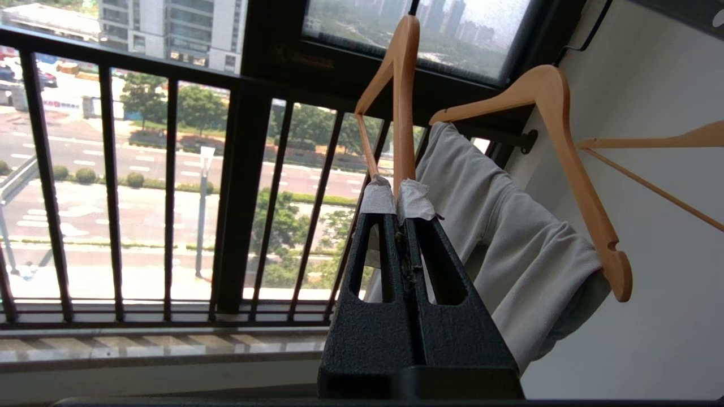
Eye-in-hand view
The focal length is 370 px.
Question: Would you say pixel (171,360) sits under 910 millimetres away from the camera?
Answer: no

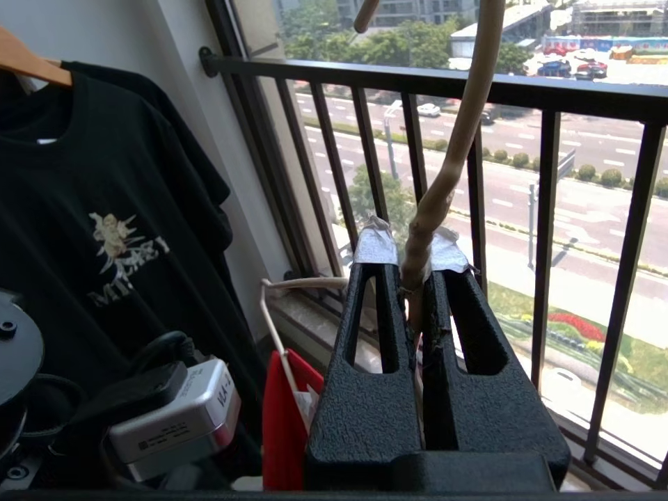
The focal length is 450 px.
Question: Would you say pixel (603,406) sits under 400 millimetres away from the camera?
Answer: no

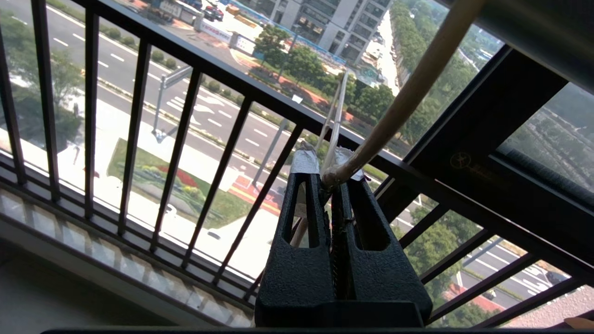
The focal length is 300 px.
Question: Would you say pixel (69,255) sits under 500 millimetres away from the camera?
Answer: no

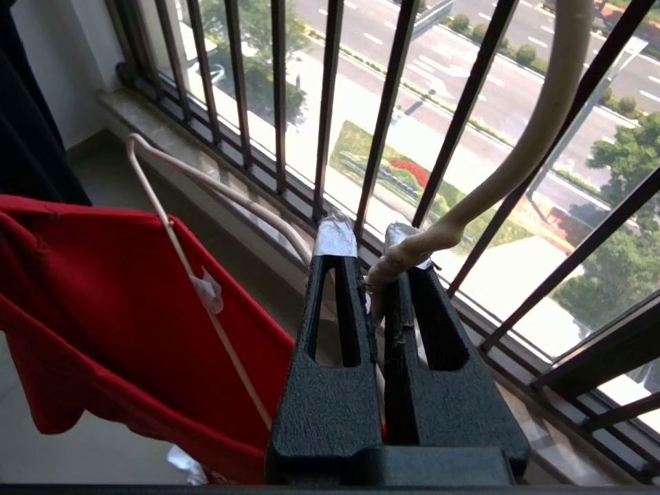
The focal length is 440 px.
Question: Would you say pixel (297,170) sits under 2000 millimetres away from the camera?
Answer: yes

